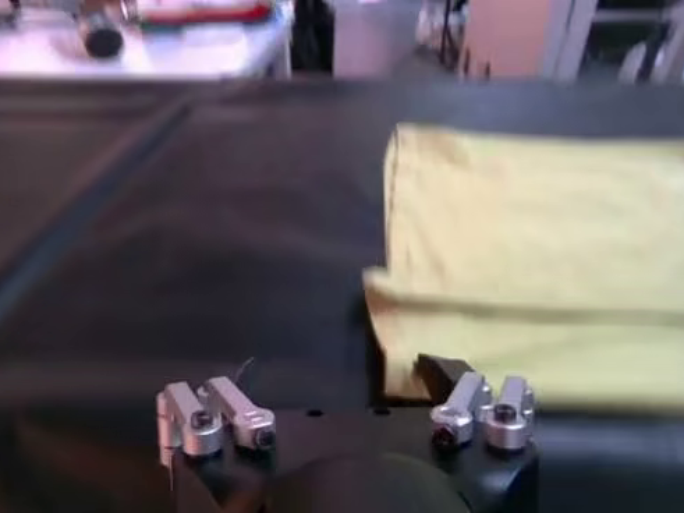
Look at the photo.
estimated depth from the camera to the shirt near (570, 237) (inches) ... 14.2
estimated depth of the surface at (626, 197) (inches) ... 16.0
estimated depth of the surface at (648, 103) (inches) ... 23.0
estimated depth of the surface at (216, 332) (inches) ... 11.1
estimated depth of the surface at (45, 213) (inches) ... 15.3
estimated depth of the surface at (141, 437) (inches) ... 9.0
